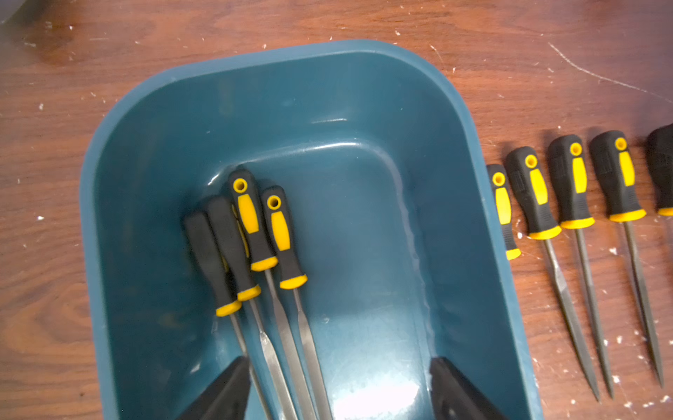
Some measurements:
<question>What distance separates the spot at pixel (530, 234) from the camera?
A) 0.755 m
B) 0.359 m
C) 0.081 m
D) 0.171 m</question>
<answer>D</answer>
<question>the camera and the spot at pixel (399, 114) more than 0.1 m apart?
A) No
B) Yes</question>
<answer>B</answer>
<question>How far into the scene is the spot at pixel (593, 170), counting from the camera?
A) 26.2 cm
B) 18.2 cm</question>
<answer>B</answer>
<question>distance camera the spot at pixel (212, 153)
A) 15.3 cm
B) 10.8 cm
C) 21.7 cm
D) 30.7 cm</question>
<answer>A</answer>
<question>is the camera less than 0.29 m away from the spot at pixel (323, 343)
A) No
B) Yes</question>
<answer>B</answer>
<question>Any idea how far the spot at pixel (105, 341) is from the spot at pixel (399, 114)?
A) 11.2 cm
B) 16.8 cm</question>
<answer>B</answer>
